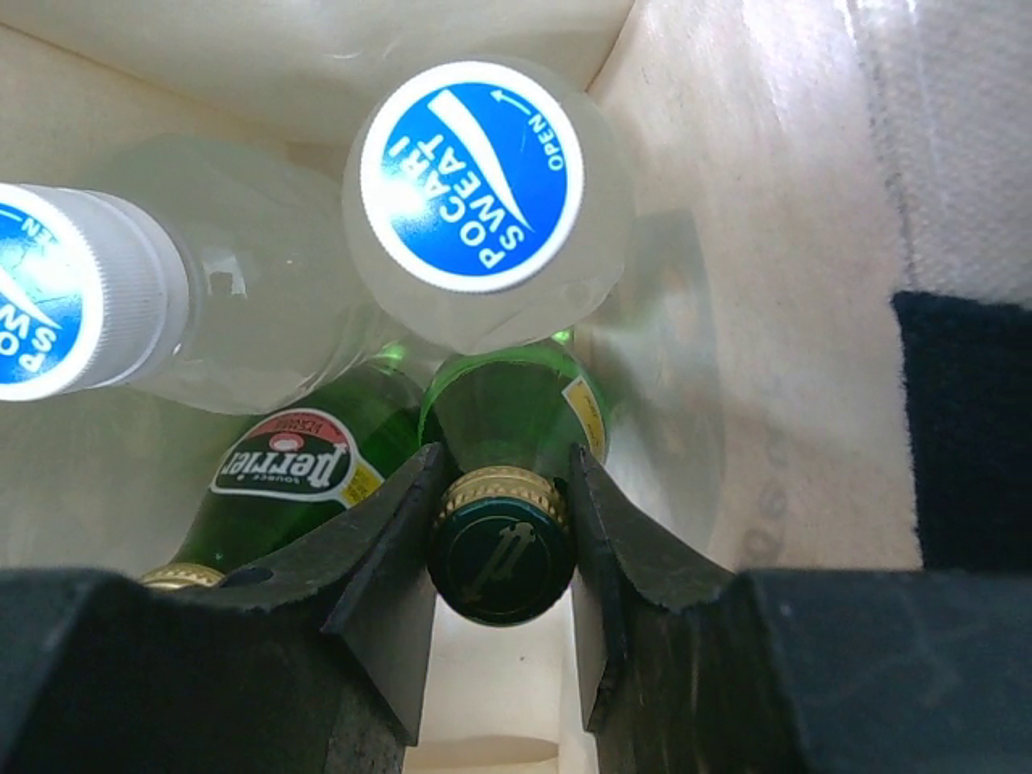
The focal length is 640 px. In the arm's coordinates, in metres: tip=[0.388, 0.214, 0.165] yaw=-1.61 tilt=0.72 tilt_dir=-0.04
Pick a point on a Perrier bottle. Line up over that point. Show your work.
Perrier bottle: at (507, 410)
Spot straight below the gripper: (505, 462)
Offset right in the picture ≈ 0.001 m
Offset up in the picture ≈ 0.010 m
Picture right, in the arm's axes = (cos(yaw), sin(yaw)) = (cos(-1.61), sin(-1.61)) = (-0.039, -0.999)
Picture up, in the arm's axes = (-sin(yaw), cos(yaw)) = (0.999, -0.039)
Move = offset right · picture right + offset up · picture up = 0.001 · (-0.039, -0.999) + 0.010 · (0.999, -0.039) = (0.010, -0.001) m
Target = tip + move = (0.388, 0.214) + (0.010, -0.001) = (0.398, 0.213) m
Distance to move = √(0.010² + (-0.001)²) = 0.010 m
Already lined up (within 0.02 m)? 0.010 < 0.02, so yes
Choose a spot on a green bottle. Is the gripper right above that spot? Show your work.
Green bottle: at (316, 455)
Spot straight below the gripper: (505, 462)
Offset right in the picture ≈ -0.056 m
Offset up in the picture ≈ -0.007 m
Picture right, in the arm's axes = (cos(yaw), sin(yaw)) = (cos(-1.61), sin(-1.61)) = (-0.039, -0.999)
Picture up, in the arm's axes = (-sin(yaw), cos(yaw)) = (0.999, -0.039)
Move = offset right · picture right + offset up · picture up = -0.056 · (-0.039, -0.999) + (-0.007) · (0.999, -0.039) = (-0.005, 0.056) m
Target = tip + move = (0.388, 0.214) + (-0.005, 0.056) = (0.383, 0.270) m
Distance to move = √((-0.005)² + 0.056²) = 0.056 m
Lined up (within 0.02 m)? 0.056 ≥ 0.02, so no
